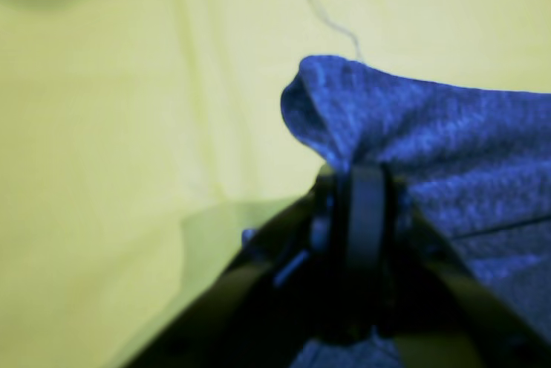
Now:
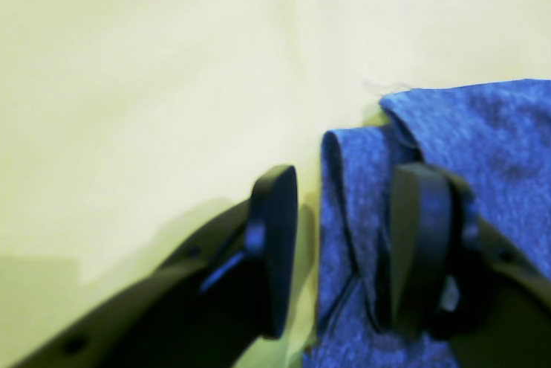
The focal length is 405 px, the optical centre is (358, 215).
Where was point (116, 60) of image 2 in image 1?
[97, 248]
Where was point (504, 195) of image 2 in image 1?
hidden
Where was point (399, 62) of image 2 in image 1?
hidden
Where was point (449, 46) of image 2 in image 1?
hidden
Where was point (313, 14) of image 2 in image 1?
[243, 191]
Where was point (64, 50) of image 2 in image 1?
[60, 247]
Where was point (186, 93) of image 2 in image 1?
[150, 263]
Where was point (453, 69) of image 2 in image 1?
hidden
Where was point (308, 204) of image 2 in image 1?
hidden
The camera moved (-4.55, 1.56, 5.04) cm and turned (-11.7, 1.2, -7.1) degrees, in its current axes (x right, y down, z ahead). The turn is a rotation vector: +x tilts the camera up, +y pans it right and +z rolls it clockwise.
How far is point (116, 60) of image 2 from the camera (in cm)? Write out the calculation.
In image 1: (97, 248)
Lens distortion: small
Corrected for the turn = (97, 248) rotated by (11.7, -1.2, 7.1) degrees = (84, 131)
Parallax in y = 131 - 60 = 71 px
Pixels from centre = 131 - 215 = -84 px
Depth = (focal length × move down - pixels from centre × move ahead) / parallax = (405 × 1.56 - (-84) × 5.04) / 71 = (631.8 - (-423.36)) / 71 = 1055.16 / 71 = 14.9 cm
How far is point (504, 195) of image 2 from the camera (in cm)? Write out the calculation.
In image 1: hidden, so can't triangulate
Estimated depth ≈ 19.9 cm
